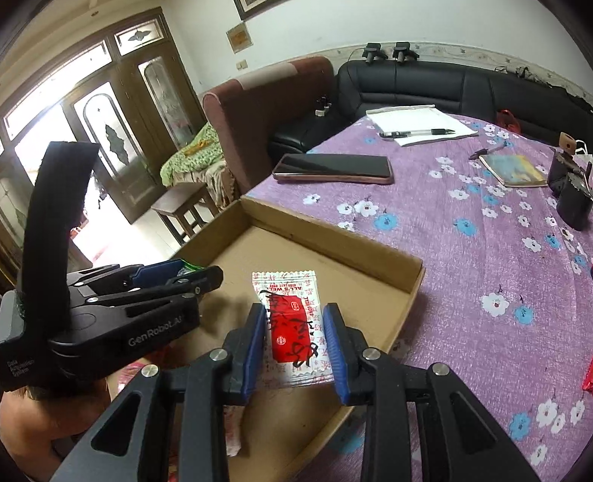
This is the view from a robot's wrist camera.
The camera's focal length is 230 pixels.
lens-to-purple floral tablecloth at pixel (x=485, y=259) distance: 16cm.
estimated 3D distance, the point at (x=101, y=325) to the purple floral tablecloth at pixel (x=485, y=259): 27cm.
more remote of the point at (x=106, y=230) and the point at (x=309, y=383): The point at (x=106, y=230).
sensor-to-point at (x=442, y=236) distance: 19cm.
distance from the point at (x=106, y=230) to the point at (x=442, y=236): 372cm.
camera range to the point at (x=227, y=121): 104cm.
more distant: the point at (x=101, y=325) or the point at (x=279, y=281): The point at (x=279, y=281).
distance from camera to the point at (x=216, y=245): 25cm.
